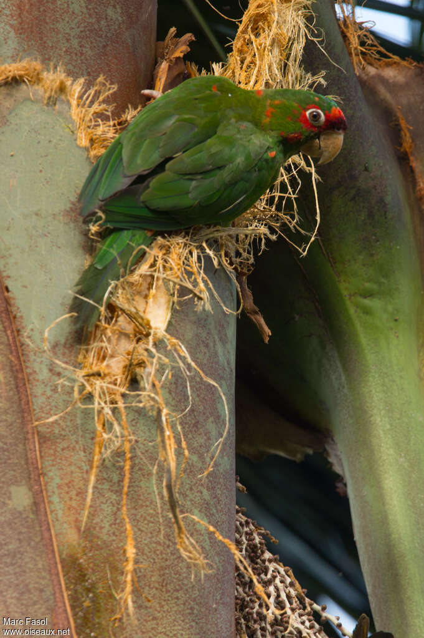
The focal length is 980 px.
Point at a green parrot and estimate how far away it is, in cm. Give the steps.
Position in the image: (195, 167)
Endpoints: (71, 309), (309, 90)
Size in pixels = √((309 - 71)² + (309 - 90)²) = 323 px
Actual size ≈ 26.0 cm
Depth = focal length × actual size / size in pixels = 980 × 26.0 / 323 = 78.9 cm
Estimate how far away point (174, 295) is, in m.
0.748
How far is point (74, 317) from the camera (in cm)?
72.1
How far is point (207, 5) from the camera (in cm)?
104.2
